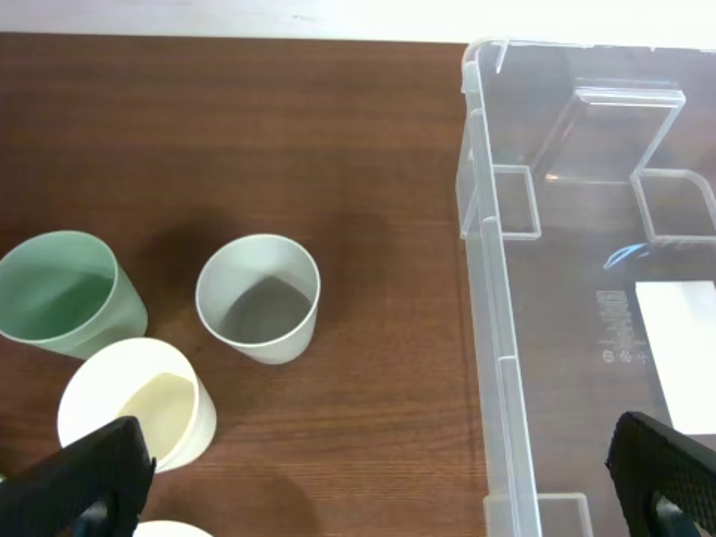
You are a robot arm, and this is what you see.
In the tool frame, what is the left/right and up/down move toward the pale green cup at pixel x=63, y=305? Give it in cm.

You'd move 23.7 centimeters left and 10.8 centimeters down.

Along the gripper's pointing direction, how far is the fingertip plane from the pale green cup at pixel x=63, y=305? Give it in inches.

9.3 inches from the fingertips.

